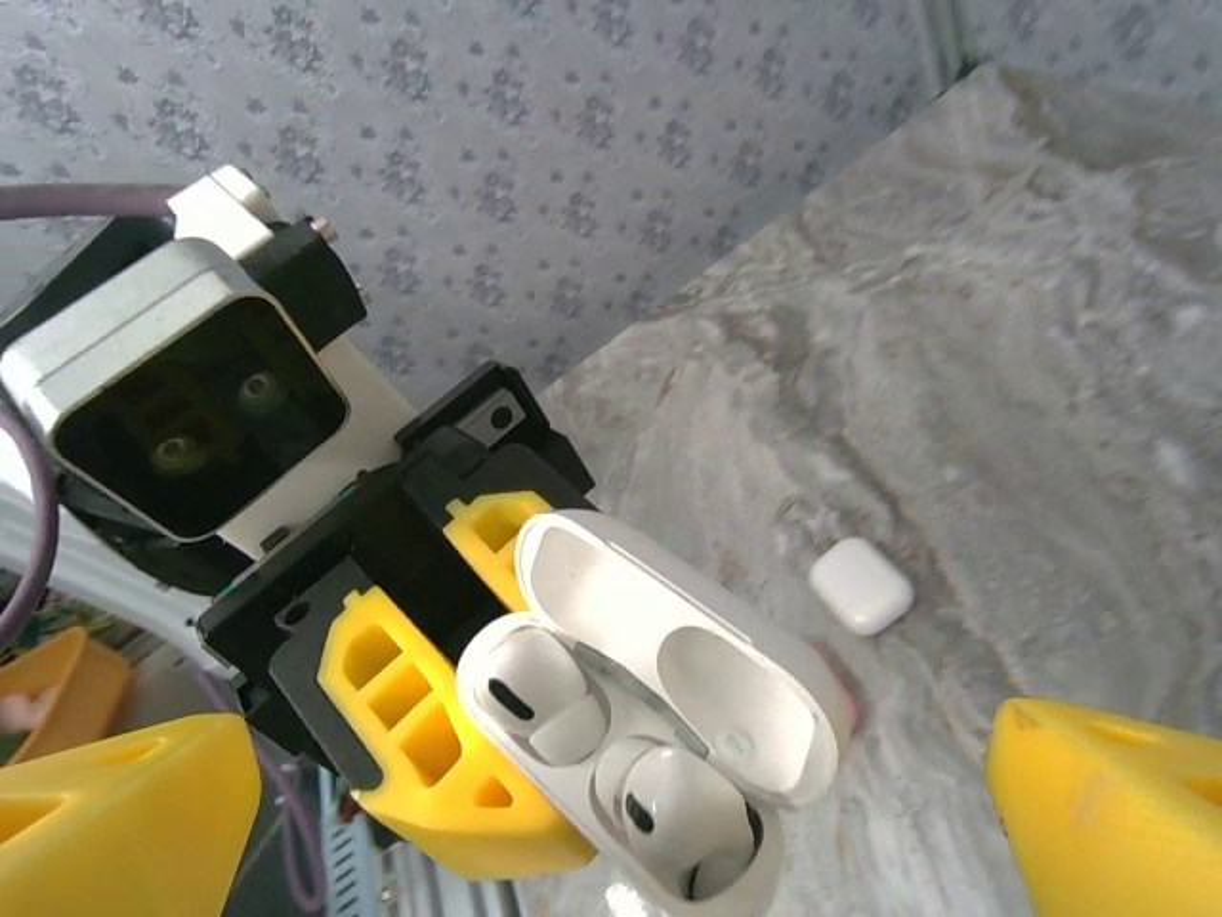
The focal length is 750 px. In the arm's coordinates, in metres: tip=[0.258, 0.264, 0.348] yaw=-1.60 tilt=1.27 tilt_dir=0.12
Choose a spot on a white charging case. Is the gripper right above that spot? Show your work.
White charging case: at (749, 696)
Going straight down, the gripper lands at: (665, 779)
Offset right in the image: about 0.014 m
Offset up in the image: about 0.009 m
Image right, in the arm's axes = (cos(yaw), sin(yaw)) = (cos(-1.60), sin(-1.60)) = (-0.029, -1.000)
Image up, in the arm's axes = (-sin(yaw), cos(yaw)) = (1.000, -0.029)
Move = offset right * image right + offset up * image up = 0.014 * (-0.029, -1.000) + 0.009 * (1.000, -0.029) = (0.009, -0.014) m
Target = tip + move = (0.258, 0.264) + (0.009, -0.014) = (0.267, 0.250) m
Distance to move = sqrt(0.009^2 + (-0.014)^2) = 0.017 m
Lined up (within 0.02 m)? 0.017 < 0.02, so yes
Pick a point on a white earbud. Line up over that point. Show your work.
White earbud: at (531, 686)
Going straight down, the gripper lands at: (665, 779)
Offset right in the image: about -0.019 m
Offset up in the image: about 0.016 m
Image right, in the arm's axes = (cos(yaw), sin(yaw)) = (cos(-1.60), sin(-1.60)) = (-0.029, -1.000)
Image up, in the arm's axes = (-sin(yaw), cos(yaw)) = (1.000, -0.029)
Move = offset right * image right + offset up * image up = -0.019 * (-0.029, -1.000) + 0.016 * (1.000, -0.029) = (0.017, 0.019) m
Target = tip + move = (0.258, 0.264) + (0.017, 0.019) = (0.275, 0.283) m
Distance to move = sqrt(0.017^2 + 0.019^2) = 0.025 m
Lined up already (within 0.02 m)? 0.025 >= 0.02, so no
